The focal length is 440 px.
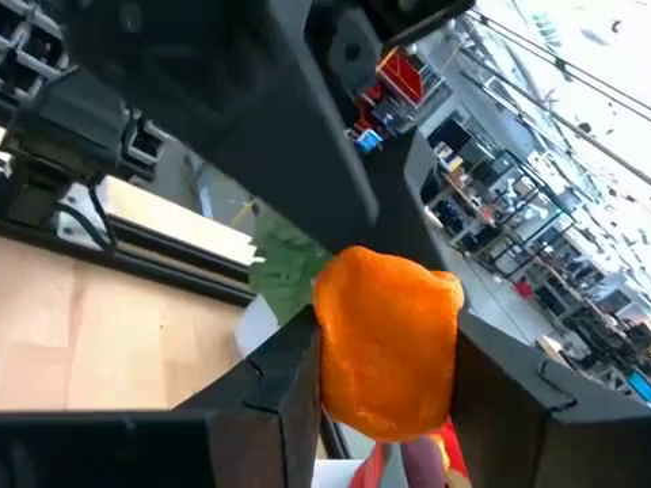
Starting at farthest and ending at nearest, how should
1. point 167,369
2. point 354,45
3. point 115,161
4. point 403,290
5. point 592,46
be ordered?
point 592,46 → point 167,369 → point 115,161 → point 354,45 → point 403,290

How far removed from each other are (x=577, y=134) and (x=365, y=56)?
5.484 meters

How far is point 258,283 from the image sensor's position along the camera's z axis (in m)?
0.453

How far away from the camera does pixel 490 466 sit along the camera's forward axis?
0.074 meters

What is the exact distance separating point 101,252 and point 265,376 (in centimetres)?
47.0

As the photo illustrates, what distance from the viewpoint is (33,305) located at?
395 mm

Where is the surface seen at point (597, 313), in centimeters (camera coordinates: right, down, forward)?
(289.5, 74.4, 454.0)

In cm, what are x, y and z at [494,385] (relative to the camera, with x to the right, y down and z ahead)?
(2.8, 2.3, 7.1)

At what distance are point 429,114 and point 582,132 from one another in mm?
1794

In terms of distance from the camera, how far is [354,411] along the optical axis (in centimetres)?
9.1

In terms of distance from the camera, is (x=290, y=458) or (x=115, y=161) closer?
(x=290, y=458)

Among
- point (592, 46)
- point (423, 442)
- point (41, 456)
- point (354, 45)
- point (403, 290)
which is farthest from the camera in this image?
point (592, 46)

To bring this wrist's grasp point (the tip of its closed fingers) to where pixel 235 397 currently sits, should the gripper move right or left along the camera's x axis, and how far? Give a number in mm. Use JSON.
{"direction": "left", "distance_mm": 26}

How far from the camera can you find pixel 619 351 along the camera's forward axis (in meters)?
2.263

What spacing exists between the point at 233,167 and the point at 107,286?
439 millimetres

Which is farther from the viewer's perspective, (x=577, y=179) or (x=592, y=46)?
(x=577, y=179)

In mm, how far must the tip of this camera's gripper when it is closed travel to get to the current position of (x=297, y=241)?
344

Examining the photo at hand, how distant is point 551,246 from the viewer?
4860mm

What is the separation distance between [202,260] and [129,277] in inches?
4.19

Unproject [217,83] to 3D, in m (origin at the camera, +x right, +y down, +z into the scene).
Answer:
(-0.024, -0.036, 0.098)

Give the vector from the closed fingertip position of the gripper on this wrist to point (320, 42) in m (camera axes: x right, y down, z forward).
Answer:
(-0.014, -0.086, 0.037)

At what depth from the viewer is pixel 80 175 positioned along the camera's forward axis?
0.415 meters

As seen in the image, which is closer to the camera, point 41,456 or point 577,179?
point 41,456

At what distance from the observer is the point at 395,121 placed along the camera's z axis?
5.402m

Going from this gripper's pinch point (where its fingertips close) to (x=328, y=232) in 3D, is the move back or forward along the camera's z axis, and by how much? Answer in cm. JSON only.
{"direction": "back", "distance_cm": 1.9}

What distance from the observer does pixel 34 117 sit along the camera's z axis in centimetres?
36.3

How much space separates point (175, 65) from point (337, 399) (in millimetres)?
83
